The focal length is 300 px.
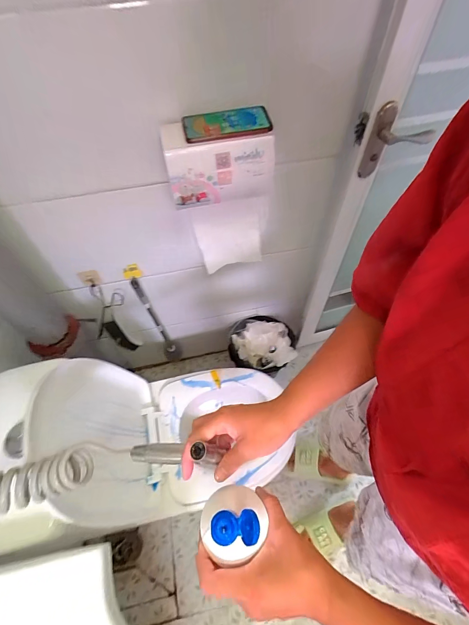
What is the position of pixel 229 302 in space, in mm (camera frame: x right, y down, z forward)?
(-21, -41, 1198)

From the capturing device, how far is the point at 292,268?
3.676 ft

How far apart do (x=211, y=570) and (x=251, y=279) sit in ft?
2.946

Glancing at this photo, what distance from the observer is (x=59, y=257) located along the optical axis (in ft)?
2.799

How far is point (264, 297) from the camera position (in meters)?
1.223

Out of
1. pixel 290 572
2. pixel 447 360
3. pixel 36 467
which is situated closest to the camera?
pixel 447 360

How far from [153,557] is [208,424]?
105.9 cm

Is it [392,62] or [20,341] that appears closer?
[392,62]

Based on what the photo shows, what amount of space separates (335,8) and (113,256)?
2.549 ft

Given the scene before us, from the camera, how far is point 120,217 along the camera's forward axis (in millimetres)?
799

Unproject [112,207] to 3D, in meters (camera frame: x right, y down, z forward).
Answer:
(-0.312, -0.269, 0.766)

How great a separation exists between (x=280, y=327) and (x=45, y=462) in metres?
0.975

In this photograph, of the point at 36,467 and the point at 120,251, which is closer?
the point at 36,467

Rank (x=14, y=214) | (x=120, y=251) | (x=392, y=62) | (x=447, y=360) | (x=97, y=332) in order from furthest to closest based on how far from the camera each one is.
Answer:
(x=97, y=332) > (x=120, y=251) > (x=14, y=214) > (x=392, y=62) > (x=447, y=360)

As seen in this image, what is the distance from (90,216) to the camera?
0.777 metres

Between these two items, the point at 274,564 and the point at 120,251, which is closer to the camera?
the point at 274,564

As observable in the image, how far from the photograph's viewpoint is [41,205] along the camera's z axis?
2.353ft

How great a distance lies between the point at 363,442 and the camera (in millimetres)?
565

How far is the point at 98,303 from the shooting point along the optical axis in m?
1.015

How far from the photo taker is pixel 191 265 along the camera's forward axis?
978 millimetres

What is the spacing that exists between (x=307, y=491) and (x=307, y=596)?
0.995 metres

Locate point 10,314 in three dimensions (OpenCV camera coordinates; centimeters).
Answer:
(-54.7, 0.5, 73.3)

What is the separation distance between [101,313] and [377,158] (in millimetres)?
961
